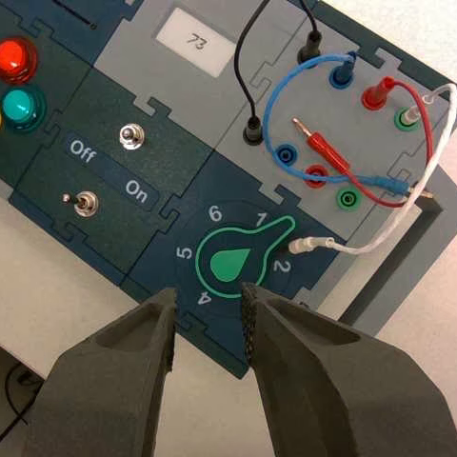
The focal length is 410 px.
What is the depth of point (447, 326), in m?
0.318
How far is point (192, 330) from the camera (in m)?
0.264
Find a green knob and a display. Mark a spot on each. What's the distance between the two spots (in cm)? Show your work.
Green knob: at (242, 257), depth: about 23.7 cm
Display: at (199, 42), depth: about 25.8 cm
Difference in the image plane: about 13.8 cm
Depth difference = 25.8 - 23.7 = 2.1 cm
Straight-line distance = sqrt(difference in the image plane^2 + depth difference^2) = sqrt(13.8^2 + 2.1^2) = 14.0 cm
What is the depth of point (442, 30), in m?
0.312
